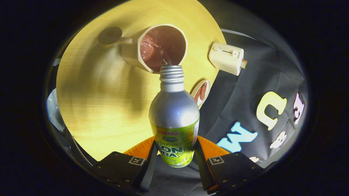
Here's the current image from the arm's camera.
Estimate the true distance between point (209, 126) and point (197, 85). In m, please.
Approx. 0.494 m
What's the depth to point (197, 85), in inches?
Approx. 17.2 in
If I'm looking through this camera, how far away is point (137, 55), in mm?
Approx. 97 mm
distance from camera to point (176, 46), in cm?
Approx. 14.3 cm
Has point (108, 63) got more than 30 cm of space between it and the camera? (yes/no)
No
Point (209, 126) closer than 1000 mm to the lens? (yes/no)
Yes
